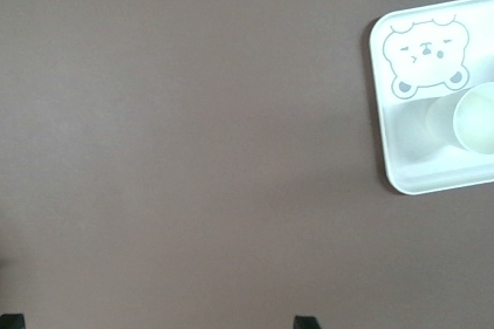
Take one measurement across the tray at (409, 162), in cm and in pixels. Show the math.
Physical size ≈ 22.3 cm
Edge pixels: (458, 0), (489, 182)
Apparent size = sqrt((489 - 458)^2 + (182 - 0)^2) = 185 px
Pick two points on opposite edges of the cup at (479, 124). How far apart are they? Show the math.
Physical size ≈ 7.2 cm
Edge pixels: (468, 89), (489, 154)
Apparent size = sqrt((489 - 468)^2 + (154 - 89)^2) = 68 px
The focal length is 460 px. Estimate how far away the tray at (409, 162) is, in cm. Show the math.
Depth = focal length * physical size / apparent size = 460 * 22.3 / 185 = 55.4 cm
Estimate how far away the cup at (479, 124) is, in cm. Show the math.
Depth = focal length * physical size / apparent size = 460 * 7.2 / 68 = 48.7 cm
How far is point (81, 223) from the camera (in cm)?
58.4
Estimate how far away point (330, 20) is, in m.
0.547
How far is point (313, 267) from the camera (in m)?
0.579
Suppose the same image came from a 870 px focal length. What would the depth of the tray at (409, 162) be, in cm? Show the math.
Depth = focal length * physical size / apparent size = 870 * 22.3 / 185 = 104.9 cm
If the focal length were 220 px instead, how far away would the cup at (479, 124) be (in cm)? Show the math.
Depth = focal length * physical size / apparent size = 220 * 7.2 / 68 = 23.3 cm
